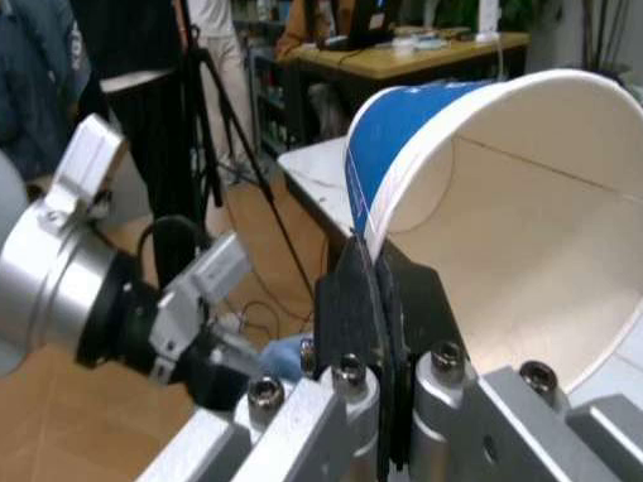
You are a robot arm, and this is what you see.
distance camera to point [71, 292]: 10 inches
depth to point [85, 225]: 11 inches
front-most of point [22, 386], point [195, 152]: Point [195, 152]
